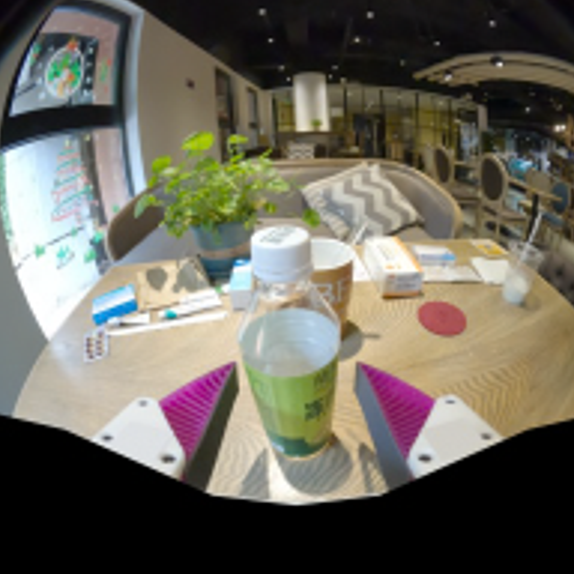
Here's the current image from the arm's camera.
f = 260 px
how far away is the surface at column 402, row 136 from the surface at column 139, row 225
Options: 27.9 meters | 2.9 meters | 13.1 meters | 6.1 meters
6.1 meters
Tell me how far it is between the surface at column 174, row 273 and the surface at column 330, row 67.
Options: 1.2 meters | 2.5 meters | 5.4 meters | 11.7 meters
5.4 meters
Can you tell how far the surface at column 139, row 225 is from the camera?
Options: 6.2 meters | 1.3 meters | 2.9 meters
1.3 meters
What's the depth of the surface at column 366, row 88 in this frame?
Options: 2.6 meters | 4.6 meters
4.6 meters
